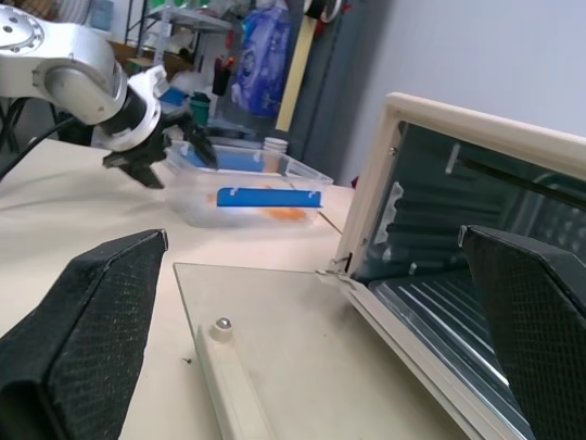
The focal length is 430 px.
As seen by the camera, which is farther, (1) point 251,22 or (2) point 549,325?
(1) point 251,22

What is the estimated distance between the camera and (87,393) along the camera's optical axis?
0.064 metres

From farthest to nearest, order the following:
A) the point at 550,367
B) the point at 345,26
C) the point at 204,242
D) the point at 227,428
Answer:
the point at 345,26, the point at 204,242, the point at 227,428, the point at 550,367

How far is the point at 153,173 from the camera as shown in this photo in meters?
0.469

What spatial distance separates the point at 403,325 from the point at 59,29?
14.03 inches

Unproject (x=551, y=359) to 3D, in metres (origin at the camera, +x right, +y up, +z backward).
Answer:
(0.042, -0.022, -0.068)

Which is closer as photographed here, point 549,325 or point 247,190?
point 549,325

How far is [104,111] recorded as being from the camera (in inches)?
14.43

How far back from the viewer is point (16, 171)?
0.506 meters

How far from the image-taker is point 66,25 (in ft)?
1.134

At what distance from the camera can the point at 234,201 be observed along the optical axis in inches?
18.49

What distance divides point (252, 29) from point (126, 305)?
1376mm

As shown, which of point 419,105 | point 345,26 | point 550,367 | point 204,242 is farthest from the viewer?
point 345,26

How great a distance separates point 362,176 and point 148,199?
291 mm

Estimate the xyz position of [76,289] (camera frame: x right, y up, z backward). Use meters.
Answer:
(-0.034, -0.011, -0.067)

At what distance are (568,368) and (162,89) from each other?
0.466m

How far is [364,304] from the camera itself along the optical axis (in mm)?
338

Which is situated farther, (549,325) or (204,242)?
(204,242)

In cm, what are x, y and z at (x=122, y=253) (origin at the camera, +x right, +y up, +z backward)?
(-3.1, -0.6, -7.9)

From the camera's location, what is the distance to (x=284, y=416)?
0.257 meters

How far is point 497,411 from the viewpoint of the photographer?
0.789 ft

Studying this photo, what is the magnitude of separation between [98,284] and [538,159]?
236mm
